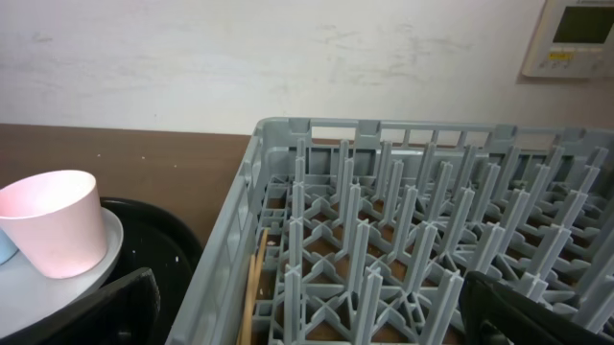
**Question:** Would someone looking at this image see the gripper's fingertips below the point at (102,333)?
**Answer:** no

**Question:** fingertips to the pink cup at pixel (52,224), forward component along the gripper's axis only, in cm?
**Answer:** 14.0

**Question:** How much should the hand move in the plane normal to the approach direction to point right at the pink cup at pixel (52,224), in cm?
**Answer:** left 20.9 and down 7.5

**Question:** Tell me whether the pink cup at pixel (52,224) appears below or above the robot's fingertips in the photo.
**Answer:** above

